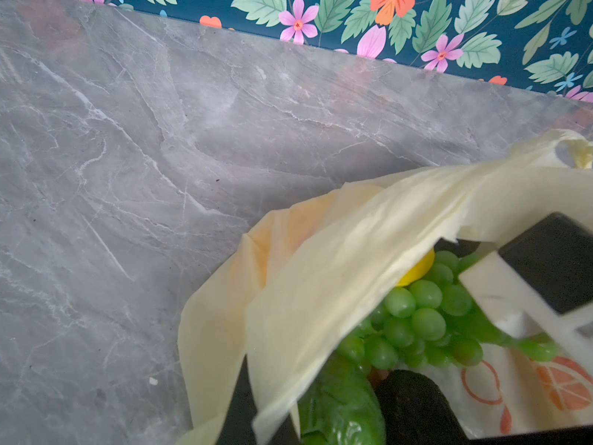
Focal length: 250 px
- Work out how far the point at column 325, row 61 is from the camera's viewpoint. Answer in millimetres. Leave out the unit.
= 371
- Please tell me whether the point at column 286, row 18 or the point at column 106, row 378 is farther from the camera.
= point at column 286, row 18
- The point at column 88, row 418 vs the point at column 79, row 177, which is nearer the lens?
= point at column 88, row 418
- Depth of the point at column 56, row 387 from the viewer? Answer in millimetres. Leave out the unit.
= 129
- Please tell me the depth of the point at column 532, row 109 as seen from the camera. Answer in millimetres. Leave out the unit.
= 460
- If you stretched a string from the point at column 286, row 18 straight to the point at column 56, row 387, how long would it be? Answer in millimetres. Leave out the unit.
= 461
- Please estimate how far the point at column 79, row 177 lies from the point at column 88, row 418. Answer in millimetres. Leave out the unit.
= 169
- Now find how far the point at column 532, row 109 is from the point at column 106, row 378. Answer in millimetres. Leave out the unit.
= 643
